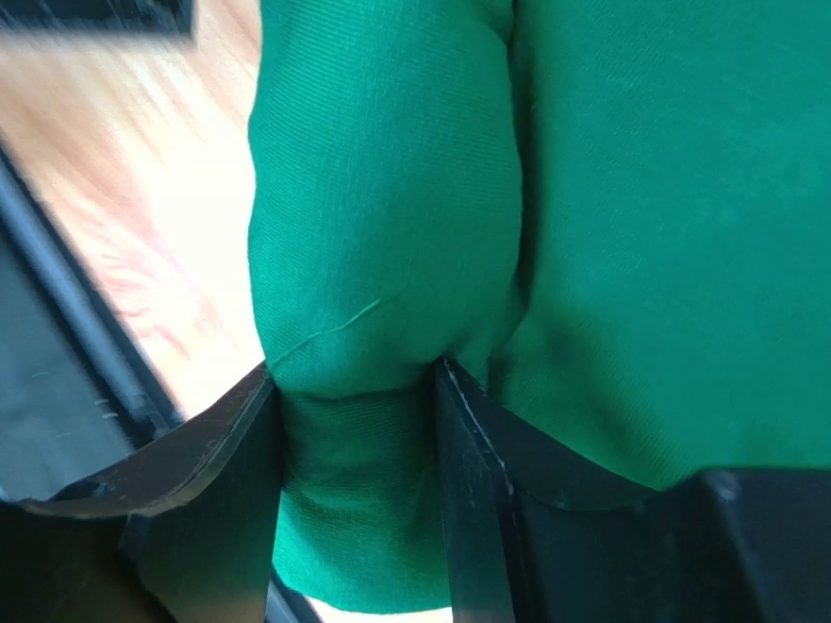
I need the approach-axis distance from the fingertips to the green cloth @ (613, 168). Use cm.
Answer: 2 cm.
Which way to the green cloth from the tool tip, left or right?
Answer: Right.
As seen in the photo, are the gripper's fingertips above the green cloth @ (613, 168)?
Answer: No.
